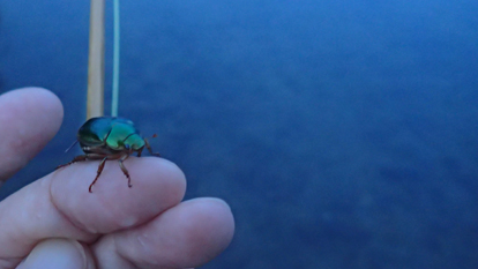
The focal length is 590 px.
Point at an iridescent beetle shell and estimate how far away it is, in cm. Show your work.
Position in the image: (110, 143)
Edges: (58, 167), (154, 136)
Apparent span = √((154 - 58)² + (167 - 136)²) = 101 px
Physical span ≈ 2.3 cm
Distance = focal length × physical span / apparent span = 590 × 2.3 / 101 = 13.4 cm
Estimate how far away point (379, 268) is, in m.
0.188
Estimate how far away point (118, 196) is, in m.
0.125
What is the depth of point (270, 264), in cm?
19.0
